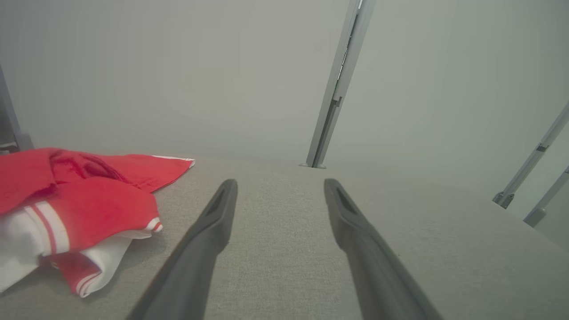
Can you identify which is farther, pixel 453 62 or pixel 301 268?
pixel 453 62

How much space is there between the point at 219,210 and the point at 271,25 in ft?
2.21

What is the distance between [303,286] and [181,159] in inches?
12.69

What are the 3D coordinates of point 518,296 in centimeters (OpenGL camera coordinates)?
(33.1, -18.0, -28.8)

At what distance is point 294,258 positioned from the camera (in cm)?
27.1

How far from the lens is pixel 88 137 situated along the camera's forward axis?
0.69m

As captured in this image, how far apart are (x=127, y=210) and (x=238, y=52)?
561mm

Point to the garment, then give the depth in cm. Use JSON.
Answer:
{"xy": [85, 209], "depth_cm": 20.5}

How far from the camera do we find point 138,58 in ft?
1.98

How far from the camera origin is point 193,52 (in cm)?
61.6

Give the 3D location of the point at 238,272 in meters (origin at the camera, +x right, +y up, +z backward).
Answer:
(-0.052, -0.114, -0.241)

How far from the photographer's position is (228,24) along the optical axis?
594 millimetres

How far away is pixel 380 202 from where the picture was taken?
1.406 feet

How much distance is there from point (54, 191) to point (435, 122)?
1030 mm

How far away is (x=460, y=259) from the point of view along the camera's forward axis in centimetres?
32.5

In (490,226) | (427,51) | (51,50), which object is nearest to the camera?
(490,226)

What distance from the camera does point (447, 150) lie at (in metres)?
0.89

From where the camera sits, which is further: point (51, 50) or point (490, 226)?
point (51, 50)
